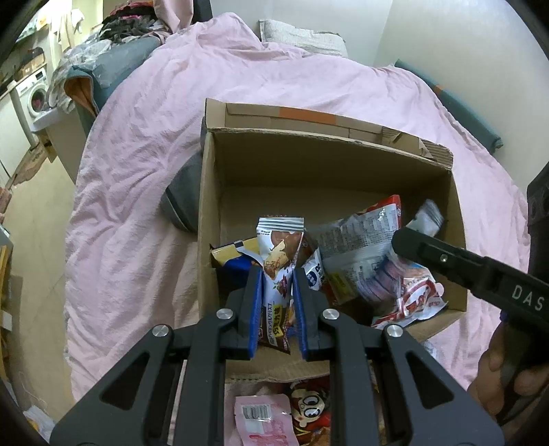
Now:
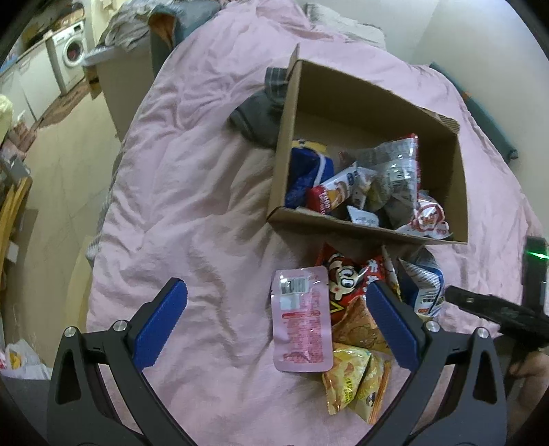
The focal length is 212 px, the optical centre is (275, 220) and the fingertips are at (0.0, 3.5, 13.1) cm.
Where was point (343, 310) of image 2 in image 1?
[309, 435]
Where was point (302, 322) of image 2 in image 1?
[269, 444]
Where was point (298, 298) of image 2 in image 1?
[262, 425]
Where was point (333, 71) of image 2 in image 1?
[262, 134]
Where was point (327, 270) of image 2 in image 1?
[288, 398]
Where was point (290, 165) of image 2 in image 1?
[219, 286]
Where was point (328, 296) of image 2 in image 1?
[292, 424]
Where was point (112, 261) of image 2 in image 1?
[84, 385]
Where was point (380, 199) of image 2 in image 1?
[353, 292]
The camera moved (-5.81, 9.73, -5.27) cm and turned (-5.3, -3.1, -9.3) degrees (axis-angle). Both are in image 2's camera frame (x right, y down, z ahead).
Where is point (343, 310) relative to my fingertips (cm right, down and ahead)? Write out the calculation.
Same point in image 1: (309, 435)
Lens distortion: too large to triangulate
Estimated depth: about 18.2 cm
Right of the camera: about 6.5 cm
Down from the camera: about 8.7 cm
Offset = (right, down, depth) - fingertips = (6.5, 8.7, 18.2) - (0.0, 3.5, 13.1) = (6.5, 5.2, 5.1) cm
Would the fingertips close on that exact spot? no
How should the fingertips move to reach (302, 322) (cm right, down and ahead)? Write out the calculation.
Same point in image 1: (269, 444)
Lens distortion: too large to triangulate
Estimated depth: about 18.4 cm
Right of the camera: about 2.6 cm
Down from the camera: about 9.7 cm
Offset = (right, down, depth) - fingertips = (2.6, 9.7, 18.4) - (0.0, 3.5, 13.1) = (2.6, 6.2, 5.3) cm
Would the fingertips close on that exact spot? no
